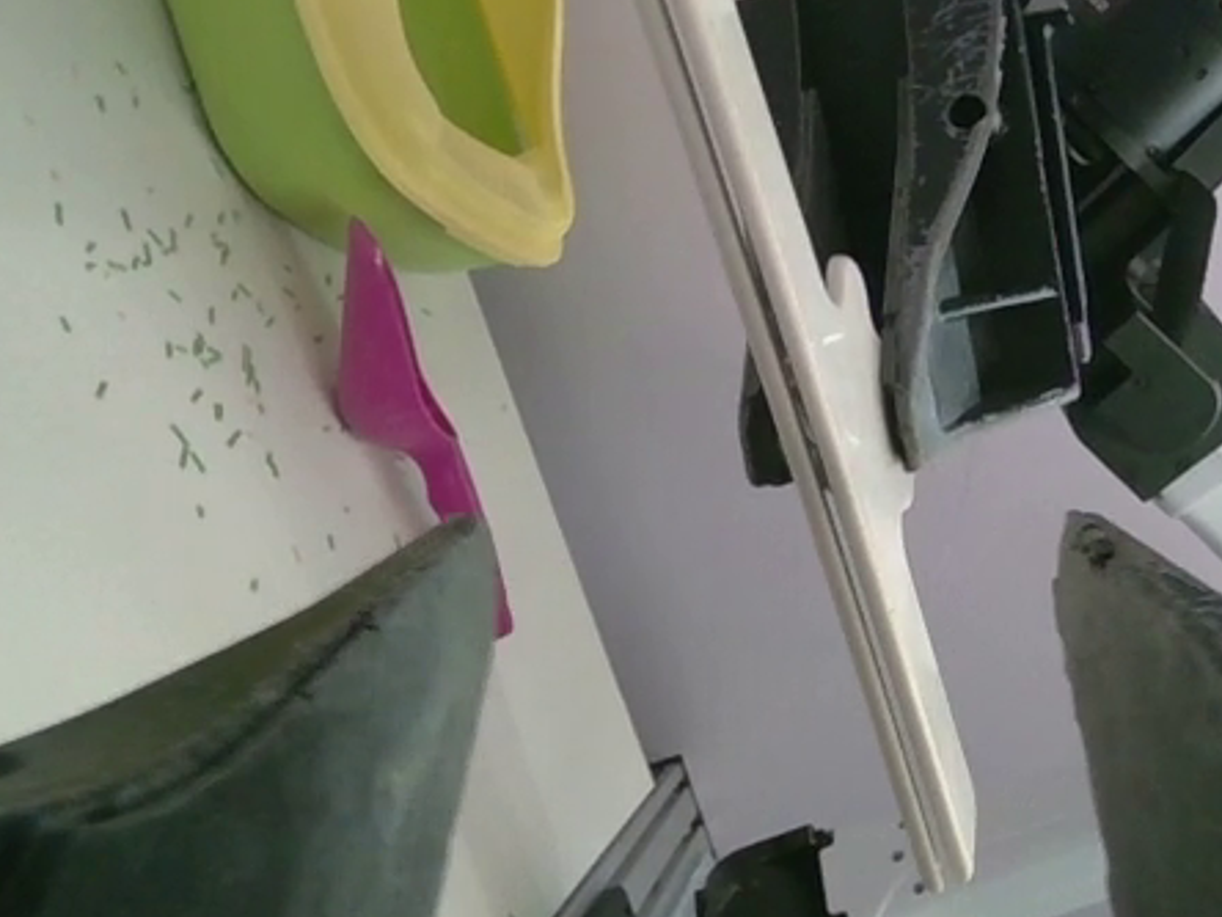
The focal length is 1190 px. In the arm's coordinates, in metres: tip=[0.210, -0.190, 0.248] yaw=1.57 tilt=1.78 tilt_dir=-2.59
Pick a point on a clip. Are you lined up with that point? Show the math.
Clip: pixel (824, 419)
Spot straight below the gripper: left of the picture
Error right in the picture ≈ -0.006 m (measured parallel to the ground, though from here the point appears right of the landing spot)
Error up in the picture ≈ 0.019 m
Picture right, in the arm's axes = (cos(yaw), sin(yaw)) = (cos(1.57), sin(1.57)) = (0.001, 1.000)
Picture up, in the arm's axes = (-sin(yaw), cos(yaw)) = (-1.000, 0.001)
Move = error right * picture right + error up * picture up = -0.006 * (0.001, 1.000) + 0.019 * (-1.000, 0.001) = (-0.019, -0.006) m
New position = tip + move = (0.210, -0.190) + (-0.019, -0.006) = (0.191, -0.196) m
Length of the move = sqrt((-0.019)^2 + (-0.006)^2) = 0.01992 m
Lined up (within 0.02 m)? 0.01992 < 0.02, so yes
